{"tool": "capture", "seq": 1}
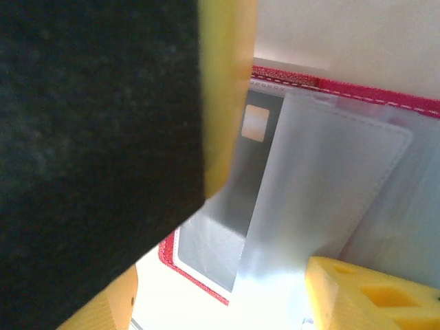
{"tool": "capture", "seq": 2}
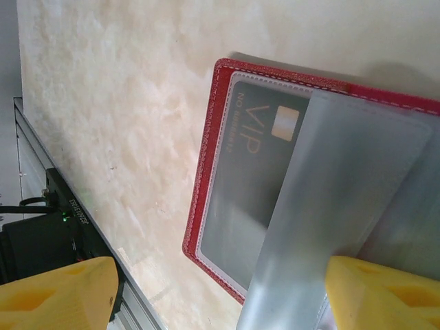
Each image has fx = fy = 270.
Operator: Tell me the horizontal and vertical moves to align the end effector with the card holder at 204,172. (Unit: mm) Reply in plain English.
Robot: To point right at the card holder at 204,172, I need to shift 8 mm to the left and 12 mm up.
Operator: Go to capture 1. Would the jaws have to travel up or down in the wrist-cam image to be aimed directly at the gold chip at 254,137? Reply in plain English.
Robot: To point straight at the gold chip at 254,137, the robot's hand shifts in its camera picture up.
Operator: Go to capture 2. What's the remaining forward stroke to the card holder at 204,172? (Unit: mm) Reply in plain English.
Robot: In the gripper's forward direction, the gap from the tips to the card holder at 204,172 measures 51 mm.
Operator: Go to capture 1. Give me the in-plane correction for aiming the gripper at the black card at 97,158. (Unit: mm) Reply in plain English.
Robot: You point straight at the black card at 97,158 after moving 14 mm to the left and 61 mm up.
